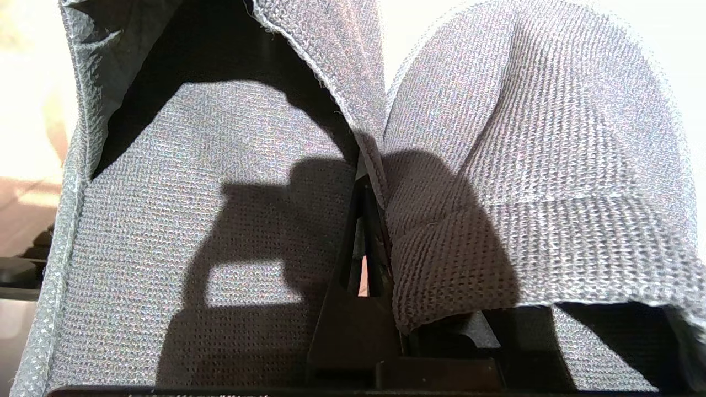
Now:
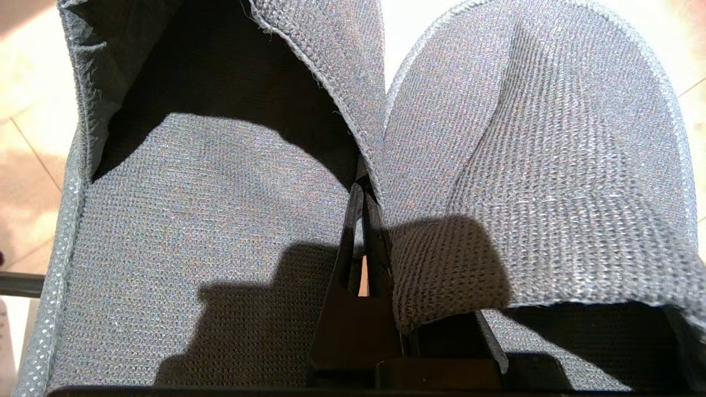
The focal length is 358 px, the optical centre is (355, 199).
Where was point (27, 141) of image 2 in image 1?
out of view
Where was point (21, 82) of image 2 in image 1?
out of view
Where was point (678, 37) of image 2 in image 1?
out of view
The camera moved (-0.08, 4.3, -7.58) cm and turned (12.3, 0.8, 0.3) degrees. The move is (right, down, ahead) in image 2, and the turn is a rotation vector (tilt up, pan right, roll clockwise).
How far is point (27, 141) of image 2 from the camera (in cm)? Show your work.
Same point in image 1: out of view, so can't triangulate
Depth: about 56.1 cm
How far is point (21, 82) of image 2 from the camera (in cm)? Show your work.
Same point in image 1: out of view, so can't triangulate
Depth: about 56.3 cm
